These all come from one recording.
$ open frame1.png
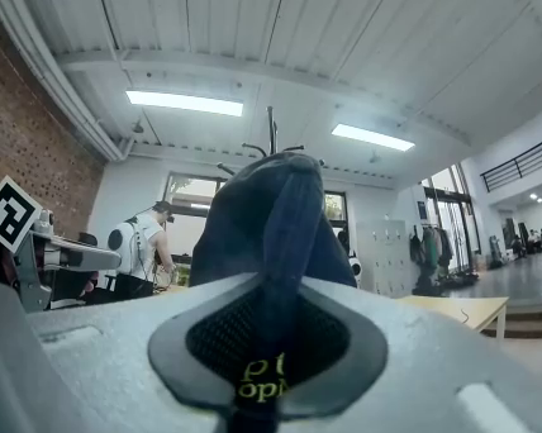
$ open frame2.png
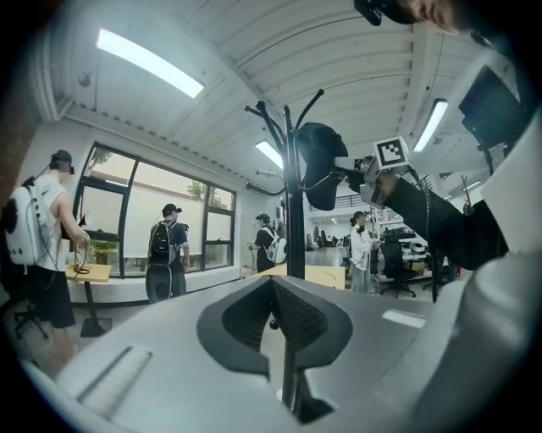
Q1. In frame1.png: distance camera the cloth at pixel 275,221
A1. Its depth is about 0.10 metres.

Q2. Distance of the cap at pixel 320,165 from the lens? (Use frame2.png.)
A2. It's roughly 0.32 metres from the lens.

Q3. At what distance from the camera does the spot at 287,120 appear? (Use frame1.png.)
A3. Estimated at 2.28 metres.

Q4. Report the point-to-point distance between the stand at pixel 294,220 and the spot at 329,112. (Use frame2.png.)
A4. 2.00 metres or so.

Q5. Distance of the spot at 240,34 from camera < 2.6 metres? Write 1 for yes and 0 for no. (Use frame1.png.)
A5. 1

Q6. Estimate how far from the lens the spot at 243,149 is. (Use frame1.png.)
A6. It's 3.04 metres away.

